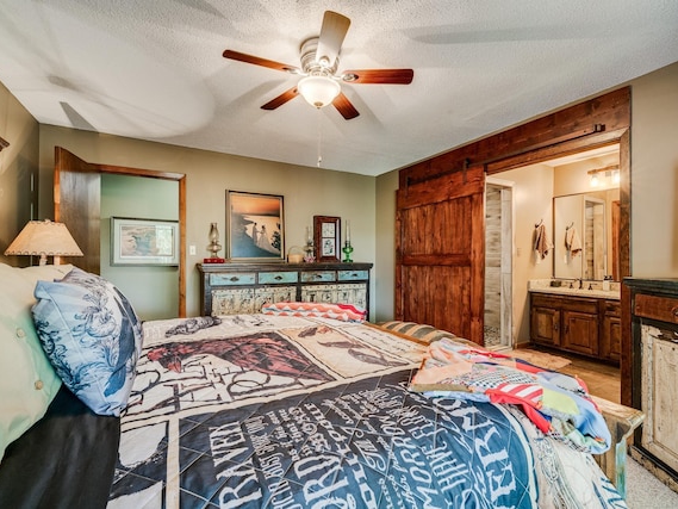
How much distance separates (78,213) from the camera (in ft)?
9.57

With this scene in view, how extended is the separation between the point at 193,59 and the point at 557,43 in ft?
7.31

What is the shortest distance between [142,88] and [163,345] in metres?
1.99

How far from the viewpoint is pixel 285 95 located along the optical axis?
2040mm

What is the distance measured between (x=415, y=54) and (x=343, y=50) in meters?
0.45

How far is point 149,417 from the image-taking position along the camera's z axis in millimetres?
854

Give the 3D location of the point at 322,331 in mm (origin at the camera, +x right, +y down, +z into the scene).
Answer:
(-99, 455, 1827)

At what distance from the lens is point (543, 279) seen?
4.37 meters

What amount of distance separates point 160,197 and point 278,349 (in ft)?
12.9

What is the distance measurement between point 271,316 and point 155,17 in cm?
187

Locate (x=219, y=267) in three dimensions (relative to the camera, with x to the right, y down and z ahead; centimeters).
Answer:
(-132, 15, 344)

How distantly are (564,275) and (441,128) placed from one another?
114 inches

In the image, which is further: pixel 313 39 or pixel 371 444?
pixel 313 39

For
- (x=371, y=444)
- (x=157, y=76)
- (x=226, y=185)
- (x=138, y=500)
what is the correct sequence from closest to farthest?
(x=138, y=500) → (x=371, y=444) → (x=157, y=76) → (x=226, y=185)

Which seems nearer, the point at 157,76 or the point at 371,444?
the point at 371,444

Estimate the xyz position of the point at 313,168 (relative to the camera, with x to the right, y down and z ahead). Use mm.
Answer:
(-363, -1230, 4478)

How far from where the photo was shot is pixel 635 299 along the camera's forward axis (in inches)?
76.4

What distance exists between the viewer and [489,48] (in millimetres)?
1909

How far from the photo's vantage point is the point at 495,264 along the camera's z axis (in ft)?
14.4

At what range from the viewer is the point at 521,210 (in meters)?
4.27

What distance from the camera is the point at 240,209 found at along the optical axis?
393 centimetres

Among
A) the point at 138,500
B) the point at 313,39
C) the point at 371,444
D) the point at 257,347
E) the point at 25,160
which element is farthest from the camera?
the point at 25,160
